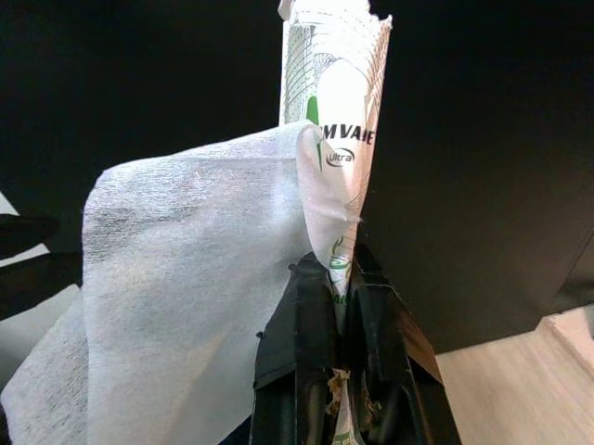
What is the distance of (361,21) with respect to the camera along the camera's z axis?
7.6 centimetres

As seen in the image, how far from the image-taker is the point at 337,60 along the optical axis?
3.06 inches

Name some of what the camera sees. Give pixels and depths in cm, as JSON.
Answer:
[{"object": "white tissue", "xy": [186, 306], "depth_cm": 9.1}, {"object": "white wrapper", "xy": [336, 120], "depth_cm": 7.7}]

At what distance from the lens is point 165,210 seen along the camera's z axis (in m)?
0.09

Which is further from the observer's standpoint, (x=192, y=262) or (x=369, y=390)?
(x=192, y=262)

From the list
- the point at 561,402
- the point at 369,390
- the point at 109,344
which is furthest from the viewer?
the point at 561,402

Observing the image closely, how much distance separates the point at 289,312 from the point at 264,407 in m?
0.02

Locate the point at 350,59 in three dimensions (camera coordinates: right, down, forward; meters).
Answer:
(0.011, -0.032, 0.077)

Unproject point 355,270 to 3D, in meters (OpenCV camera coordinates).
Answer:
(0.012, 0.011, 0.081)

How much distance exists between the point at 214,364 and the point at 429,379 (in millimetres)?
54

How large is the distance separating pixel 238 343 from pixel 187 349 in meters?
0.01

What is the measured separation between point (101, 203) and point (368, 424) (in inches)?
2.77

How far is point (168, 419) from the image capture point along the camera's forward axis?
0.09 m

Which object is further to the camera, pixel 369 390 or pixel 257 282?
pixel 257 282

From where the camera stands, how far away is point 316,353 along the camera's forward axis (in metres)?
0.07

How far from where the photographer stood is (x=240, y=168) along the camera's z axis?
0.09 metres

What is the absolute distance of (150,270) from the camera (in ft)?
0.28

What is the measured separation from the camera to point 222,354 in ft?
0.31
